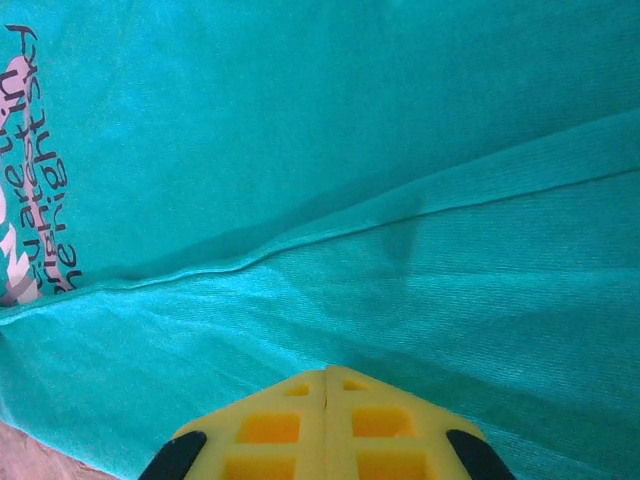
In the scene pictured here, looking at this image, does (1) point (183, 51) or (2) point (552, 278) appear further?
(1) point (183, 51)

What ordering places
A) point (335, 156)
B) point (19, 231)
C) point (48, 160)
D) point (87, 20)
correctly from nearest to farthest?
point (335, 156), point (87, 20), point (48, 160), point (19, 231)

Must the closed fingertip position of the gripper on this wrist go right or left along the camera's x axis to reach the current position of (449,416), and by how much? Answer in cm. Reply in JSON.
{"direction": "right", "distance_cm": 2.1}

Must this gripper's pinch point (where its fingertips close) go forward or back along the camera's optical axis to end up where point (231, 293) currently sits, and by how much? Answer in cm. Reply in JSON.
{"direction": "forward", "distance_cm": 2.9}

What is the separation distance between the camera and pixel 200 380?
141 mm

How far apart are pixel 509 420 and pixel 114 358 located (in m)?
0.16

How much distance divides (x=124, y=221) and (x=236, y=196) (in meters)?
0.06

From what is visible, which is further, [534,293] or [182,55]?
[182,55]

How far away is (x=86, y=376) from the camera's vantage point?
19.1 cm

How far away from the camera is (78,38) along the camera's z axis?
0.481 feet

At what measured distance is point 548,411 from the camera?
7.9 cm

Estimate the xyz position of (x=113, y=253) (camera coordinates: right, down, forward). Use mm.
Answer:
(-85, 5, 160)

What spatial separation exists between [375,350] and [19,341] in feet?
0.78

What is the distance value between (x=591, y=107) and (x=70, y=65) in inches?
6.90

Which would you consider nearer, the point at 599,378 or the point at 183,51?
the point at 599,378

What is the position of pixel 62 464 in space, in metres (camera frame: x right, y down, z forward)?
(-0.161, 0.139, 0.241)

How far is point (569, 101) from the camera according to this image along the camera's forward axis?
69mm

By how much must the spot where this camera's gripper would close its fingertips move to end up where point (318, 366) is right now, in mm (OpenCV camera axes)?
(-2, 0, 16)

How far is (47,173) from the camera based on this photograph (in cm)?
18.0

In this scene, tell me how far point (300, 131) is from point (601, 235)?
0.228ft

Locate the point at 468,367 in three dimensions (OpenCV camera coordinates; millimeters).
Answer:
(33, 28, 87)

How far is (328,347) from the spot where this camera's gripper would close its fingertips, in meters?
0.01

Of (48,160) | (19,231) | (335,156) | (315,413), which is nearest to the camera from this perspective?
(315,413)

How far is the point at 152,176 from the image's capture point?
5.38 inches

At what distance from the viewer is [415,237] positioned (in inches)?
3.48

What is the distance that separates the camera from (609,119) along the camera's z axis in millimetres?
66

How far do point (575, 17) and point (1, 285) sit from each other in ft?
1.00
